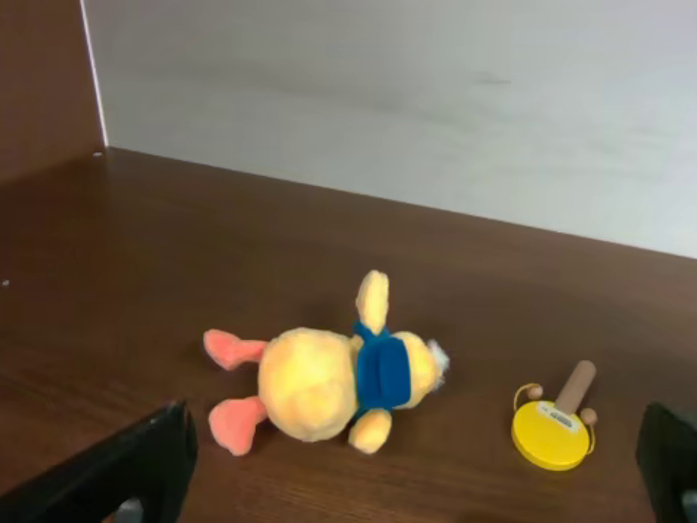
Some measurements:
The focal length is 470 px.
Should I tell a person facing the camera to turn to their right from the yellow plush toy @ x=336, y=378 to find the yellow disc toy @ x=552, y=436? no
To bring the yellow disc toy @ x=552, y=436 horizontally closer to the yellow plush toy @ x=336, y=378, is moving it leftward in the image the wrong way? no
